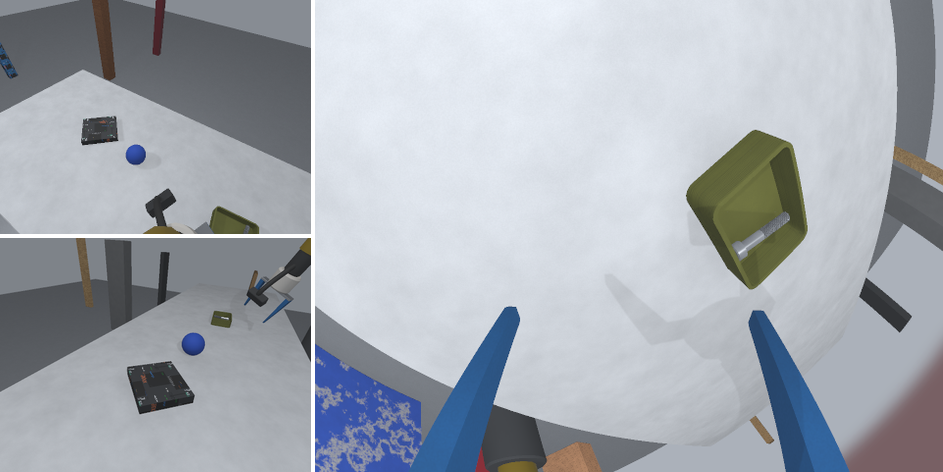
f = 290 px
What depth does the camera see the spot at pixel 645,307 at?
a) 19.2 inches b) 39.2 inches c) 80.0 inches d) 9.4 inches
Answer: d
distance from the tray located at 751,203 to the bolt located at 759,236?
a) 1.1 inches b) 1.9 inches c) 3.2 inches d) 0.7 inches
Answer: a
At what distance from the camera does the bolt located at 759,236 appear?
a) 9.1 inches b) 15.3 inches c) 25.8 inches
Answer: a
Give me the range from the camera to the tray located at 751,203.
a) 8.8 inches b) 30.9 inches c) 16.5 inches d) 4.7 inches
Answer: a
